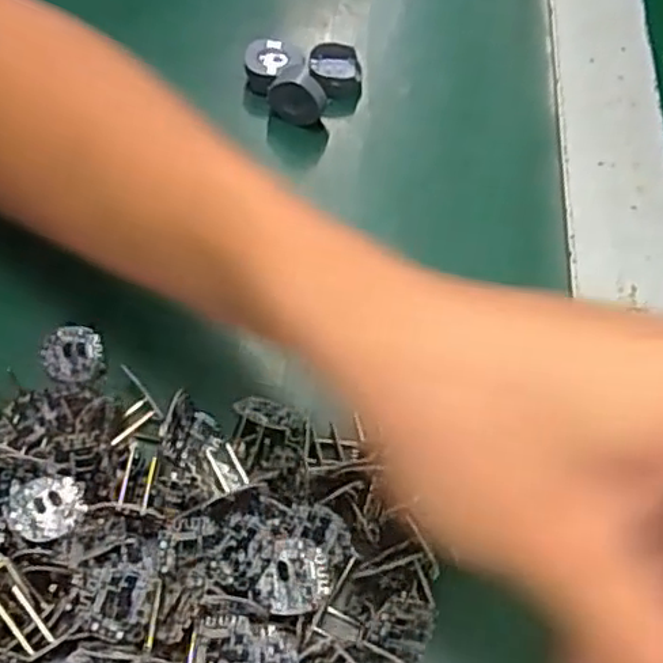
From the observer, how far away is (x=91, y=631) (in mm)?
231

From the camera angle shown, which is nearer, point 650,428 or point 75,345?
point 650,428

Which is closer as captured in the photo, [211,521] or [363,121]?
[211,521]

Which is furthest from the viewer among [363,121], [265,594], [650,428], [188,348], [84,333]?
[363,121]

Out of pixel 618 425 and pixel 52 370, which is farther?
pixel 52 370

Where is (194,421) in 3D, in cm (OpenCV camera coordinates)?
(-5.2, 3.5, 29.9)

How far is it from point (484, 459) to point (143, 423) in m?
0.16

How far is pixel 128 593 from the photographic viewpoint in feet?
0.78

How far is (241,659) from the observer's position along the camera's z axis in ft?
0.77

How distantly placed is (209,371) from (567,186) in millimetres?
185

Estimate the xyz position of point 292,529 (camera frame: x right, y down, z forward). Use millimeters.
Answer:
(-13, 63, 252)

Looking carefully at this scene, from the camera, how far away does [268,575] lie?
0.25 m

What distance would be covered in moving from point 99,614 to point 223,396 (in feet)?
0.41

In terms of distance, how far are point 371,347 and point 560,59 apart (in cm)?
28.7

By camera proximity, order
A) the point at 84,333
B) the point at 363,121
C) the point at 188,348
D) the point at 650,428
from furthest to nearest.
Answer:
the point at 363,121
the point at 188,348
the point at 84,333
the point at 650,428

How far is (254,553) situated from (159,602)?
3.2 centimetres

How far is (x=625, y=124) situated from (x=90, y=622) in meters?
0.32

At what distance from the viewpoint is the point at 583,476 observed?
0.544 ft

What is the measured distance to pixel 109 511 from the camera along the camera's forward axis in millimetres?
260

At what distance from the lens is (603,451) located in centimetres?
16.4

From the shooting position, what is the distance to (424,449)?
17.8cm

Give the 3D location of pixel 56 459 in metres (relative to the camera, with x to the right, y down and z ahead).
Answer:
(-0.095, 0.044, 0.268)

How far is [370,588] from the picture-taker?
0.876 feet
